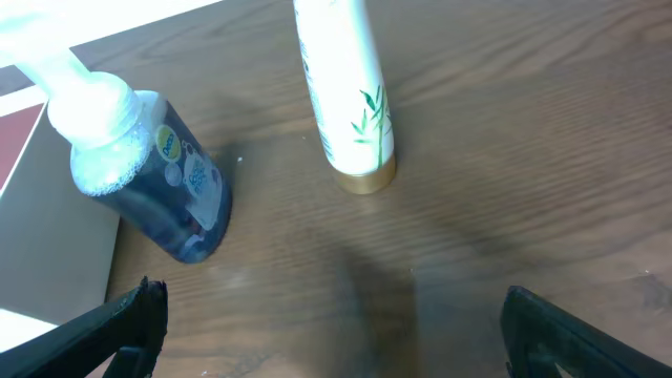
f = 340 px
Is the bottle located on the left relative to the gripper in this image?
yes
If the hand keeps moving straight where it points, how far until the fingertips are level with the bottle?
10.8 cm from the fingertips.
by how far is the tube above or below the gripper axis in the wrist cam image
Shift 4.0 cm up to line up.
Gripper needs to go left or right to reach the container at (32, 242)?
Hmm, left.
